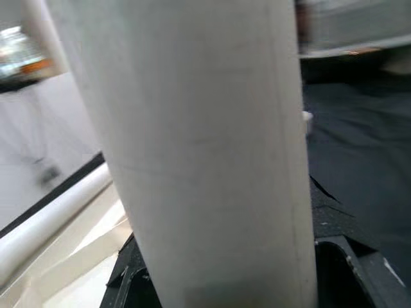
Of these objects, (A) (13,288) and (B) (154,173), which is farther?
(A) (13,288)

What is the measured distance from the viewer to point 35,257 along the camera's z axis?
312 millimetres

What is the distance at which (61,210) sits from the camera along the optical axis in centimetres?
36.1

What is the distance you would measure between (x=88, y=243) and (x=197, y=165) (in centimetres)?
31.0

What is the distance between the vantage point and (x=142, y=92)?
46 millimetres

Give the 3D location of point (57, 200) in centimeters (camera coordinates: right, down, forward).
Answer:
(-20.8, 7.0, 36.5)

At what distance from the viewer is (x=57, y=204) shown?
1.182 ft

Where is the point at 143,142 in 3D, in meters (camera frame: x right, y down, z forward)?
(-0.012, -0.002, 0.050)

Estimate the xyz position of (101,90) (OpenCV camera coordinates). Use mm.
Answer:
(-19, -11, 49)

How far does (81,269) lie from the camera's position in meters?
0.296

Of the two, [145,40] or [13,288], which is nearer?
[145,40]

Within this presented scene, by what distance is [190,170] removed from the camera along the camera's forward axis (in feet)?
0.166

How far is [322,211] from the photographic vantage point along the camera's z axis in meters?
0.070

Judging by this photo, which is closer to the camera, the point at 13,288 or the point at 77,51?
the point at 77,51

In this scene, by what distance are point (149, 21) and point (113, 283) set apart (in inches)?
2.38

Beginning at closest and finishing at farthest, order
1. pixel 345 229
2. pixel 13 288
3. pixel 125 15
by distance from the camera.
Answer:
pixel 125 15 < pixel 345 229 < pixel 13 288

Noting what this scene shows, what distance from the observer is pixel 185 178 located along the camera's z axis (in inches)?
2.02

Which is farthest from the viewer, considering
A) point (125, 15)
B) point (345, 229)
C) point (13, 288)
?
point (13, 288)

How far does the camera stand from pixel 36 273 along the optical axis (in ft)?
0.933

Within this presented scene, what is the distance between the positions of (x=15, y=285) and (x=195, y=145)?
1.085 ft

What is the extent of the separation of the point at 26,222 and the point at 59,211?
0.040 m

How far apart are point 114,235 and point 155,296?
0.286 m
